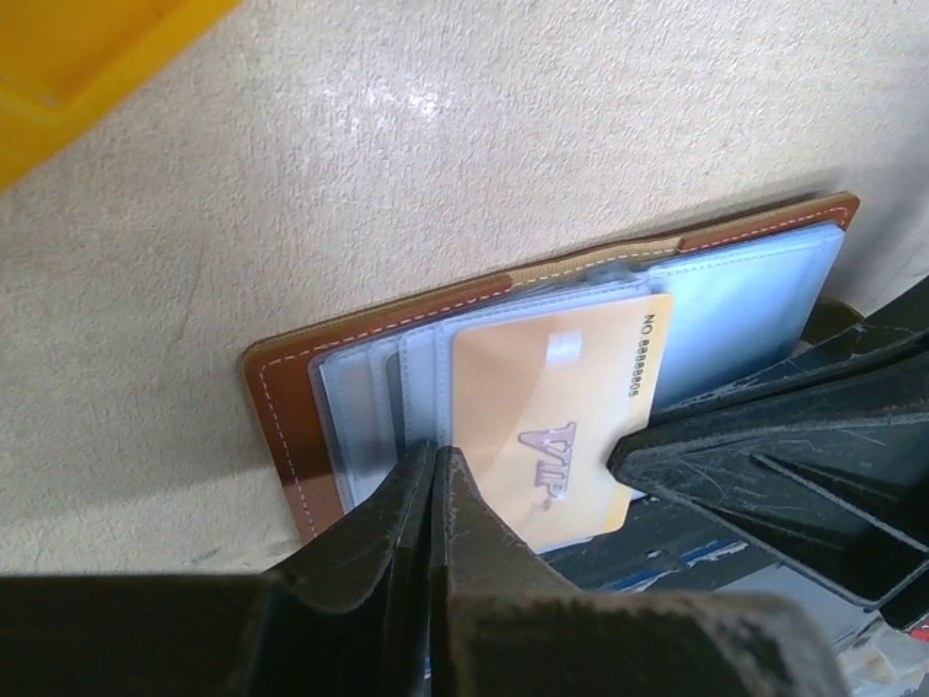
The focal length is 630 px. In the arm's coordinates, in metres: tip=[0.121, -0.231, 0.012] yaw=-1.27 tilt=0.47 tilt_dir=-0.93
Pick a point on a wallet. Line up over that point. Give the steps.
Wallet: pixel (742, 267)
Spot straight below the gripper: (418, 428)
Gap right in the picture ≈ 0.082 m
Gap up in the picture ≈ 0.033 m
Picture right, in the arm's axes = (cos(yaw), sin(yaw)) = (cos(-1.27), sin(-1.27)) = (0.296, -0.955)
Picture up, in the arm's axes = (-sin(yaw), cos(yaw)) = (0.955, 0.296)
Move = gap right × picture right + gap up × picture up = 0.082 × (0.296, -0.955) + 0.033 × (0.955, 0.296) = (0.056, -0.069) m
Goal = tip + move = (0.121, -0.231) + (0.056, -0.069) = (0.177, -0.300) m
Distance to move = √(0.056² + (-0.069)²) = 0.089 m
Lined up already (within 0.02 m)? 0.089 ≥ 0.02, so no
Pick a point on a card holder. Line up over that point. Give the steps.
Card holder: pixel (276, 362)
Spot straight below the gripper: (418, 428)
Gap right in the picture ≈ -0.030 m
Gap up in the picture ≈ 0.035 m
Picture right, in the arm's axes = (cos(yaw), sin(yaw)) = (cos(-1.27), sin(-1.27)) = (0.296, -0.955)
Picture up, in the arm's axes = (-sin(yaw), cos(yaw)) = (0.955, 0.296)
Move = gap right × picture right + gap up × picture up = -0.030 × (0.296, -0.955) + 0.035 × (0.955, 0.296) = (0.025, 0.039) m
Goal = tip + move = (0.121, -0.231) + (0.025, 0.039) = (0.146, -0.192) m
Distance to move = √(0.025² + 0.039²) = 0.046 m
Lined up already (within 0.02 m)? 0.046 ≥ 0.02, so no
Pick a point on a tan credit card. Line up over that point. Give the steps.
Tan credit card: pixel (555, 371)
Spot straight below the gripper: (418, 428)
Gap right in the picture ≈ 0.030 m
Gap up in the picture ≈ 0.017 m
Picture right, in the arm's axes = (cos(yaw), sin(yaw)) = (cos(-1.27), sin(-1.27)) = (0.296, -0.955)
Picture up, in the arm's axes = (-sin(yaw), cos(yaw)) = (0.955, 0.296)
Move = gap right × picture right + gap up × picture up = 0.030 × (0.296, -0.955) + 0.017 × (0.955, 0.296) = (0.025, -0.024) m
Goal = tip + move = (0.121, -0.231) + (0.025, -0.024) = (0.146, -0.255) m
Distance to move = √(0.025² + (-0.024)²) = 0.035 m
Lined up already (within 0.02 m)? 0.035 ≥ 0.02, so no
